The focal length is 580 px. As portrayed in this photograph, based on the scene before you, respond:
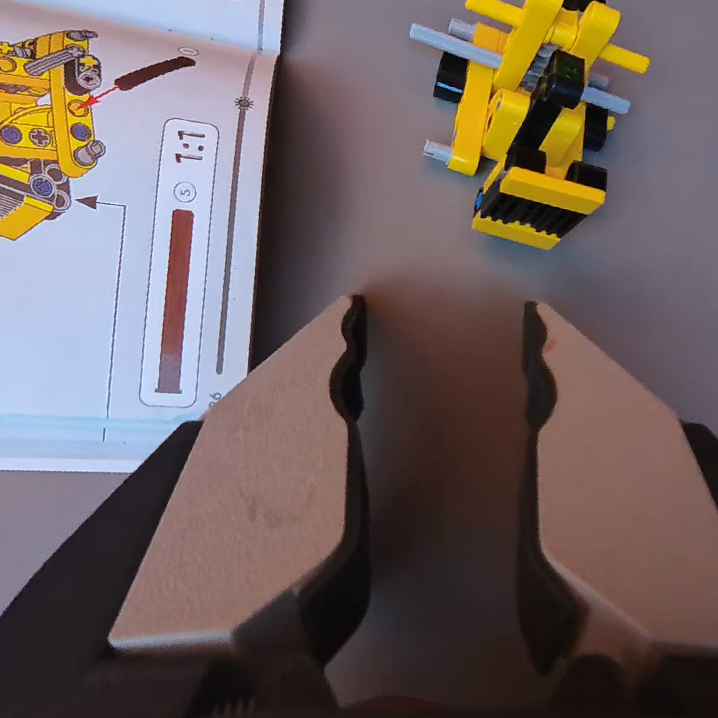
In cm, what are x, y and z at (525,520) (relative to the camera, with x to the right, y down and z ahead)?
(2.3, 2.2, 7.5)

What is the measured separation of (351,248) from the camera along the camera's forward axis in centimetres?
16.2

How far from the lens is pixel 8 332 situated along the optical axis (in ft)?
0.429

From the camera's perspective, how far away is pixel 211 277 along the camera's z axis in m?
0.134

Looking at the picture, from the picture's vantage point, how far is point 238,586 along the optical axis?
7.1 centimetres

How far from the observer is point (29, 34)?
13.9 centimetres

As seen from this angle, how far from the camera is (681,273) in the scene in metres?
0.175

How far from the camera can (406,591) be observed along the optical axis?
0.459ft

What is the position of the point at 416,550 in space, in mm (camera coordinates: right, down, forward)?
(15, 48, 143)

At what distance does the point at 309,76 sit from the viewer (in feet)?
0.573

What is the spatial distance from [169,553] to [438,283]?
10.8 cm

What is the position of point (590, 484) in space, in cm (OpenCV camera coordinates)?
(3.3, 1.8, 7.8)

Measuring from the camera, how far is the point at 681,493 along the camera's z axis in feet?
0.244
